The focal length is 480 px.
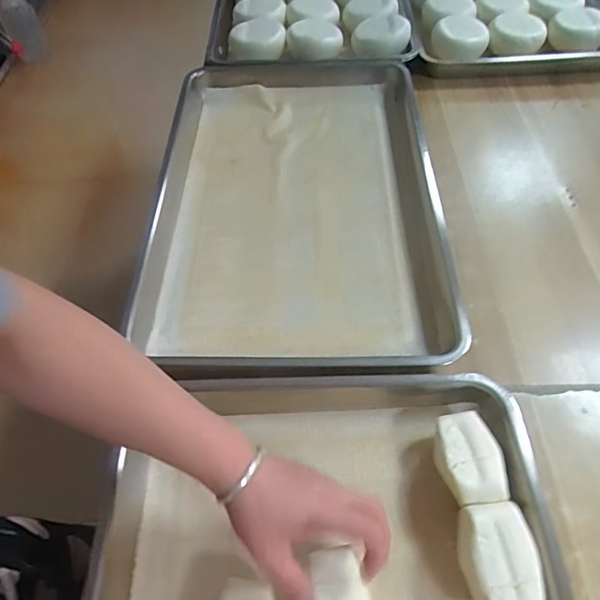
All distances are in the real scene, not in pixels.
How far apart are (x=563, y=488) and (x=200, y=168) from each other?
681 millimetres

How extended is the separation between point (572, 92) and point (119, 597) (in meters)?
1.058

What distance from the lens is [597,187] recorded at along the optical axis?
773mm

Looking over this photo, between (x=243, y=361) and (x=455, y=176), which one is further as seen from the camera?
(x=455, y=176)

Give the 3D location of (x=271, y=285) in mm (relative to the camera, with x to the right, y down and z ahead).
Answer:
(-38, -19, 638)

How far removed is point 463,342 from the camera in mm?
525

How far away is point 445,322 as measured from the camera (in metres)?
0.563

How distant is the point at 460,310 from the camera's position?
55.7 centimetres

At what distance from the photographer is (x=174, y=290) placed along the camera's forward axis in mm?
623

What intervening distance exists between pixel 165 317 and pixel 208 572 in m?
0.285

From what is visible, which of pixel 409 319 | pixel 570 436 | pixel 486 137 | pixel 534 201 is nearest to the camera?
pixel 570 436

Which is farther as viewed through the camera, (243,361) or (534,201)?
(534,201)

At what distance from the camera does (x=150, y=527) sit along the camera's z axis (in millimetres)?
461

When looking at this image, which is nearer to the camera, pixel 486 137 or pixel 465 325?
pixel 465 325

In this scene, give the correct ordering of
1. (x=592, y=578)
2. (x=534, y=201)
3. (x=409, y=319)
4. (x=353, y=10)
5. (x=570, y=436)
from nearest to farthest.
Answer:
1. (x=592, y=578)
2. (x=570, y=436)
3. (x=409, y=319)
4. (x=534, y=201)
5. (x=353, y=10)

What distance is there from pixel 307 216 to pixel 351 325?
19.2 centimetres

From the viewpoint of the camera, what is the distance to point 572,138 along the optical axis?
0.814 metres

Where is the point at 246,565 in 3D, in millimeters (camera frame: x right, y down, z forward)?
(-50, 248, 453)

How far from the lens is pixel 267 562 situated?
1.172ft

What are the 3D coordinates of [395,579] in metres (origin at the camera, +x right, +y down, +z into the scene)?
(0.086, 0.252, 0.438)

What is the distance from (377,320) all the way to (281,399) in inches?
6.66

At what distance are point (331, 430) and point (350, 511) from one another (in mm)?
138

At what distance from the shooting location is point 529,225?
69.1cm
